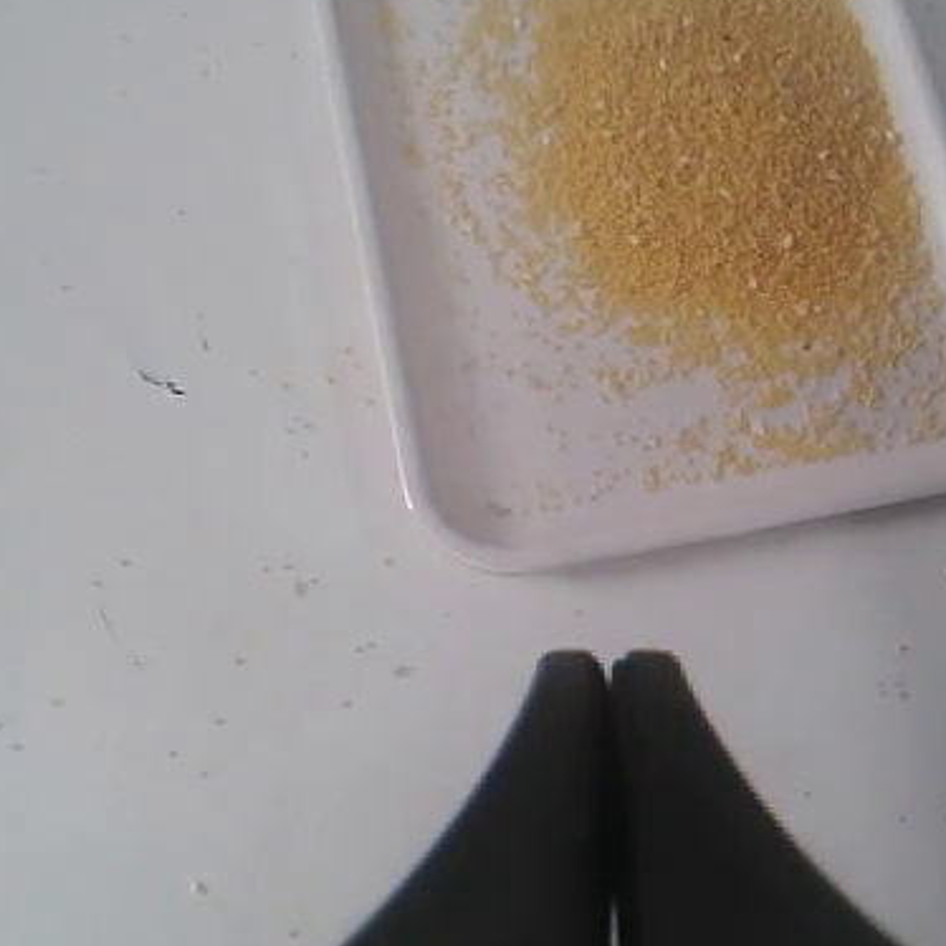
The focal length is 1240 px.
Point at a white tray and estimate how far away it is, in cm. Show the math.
Pixel: (532, 479)
Endpoints: (359, 229), (945, 125)
Apparent size = √((945 - 359)² + (229 - 125)²) = 595 px
Physical size ≈ 19.2 cm
Distance from the camera = focal length · physical size / apparent size = 1240 · 19.2 / 595 = 40.0 cm
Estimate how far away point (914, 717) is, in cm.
35.0
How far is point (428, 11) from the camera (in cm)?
41.5
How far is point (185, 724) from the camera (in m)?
0.334
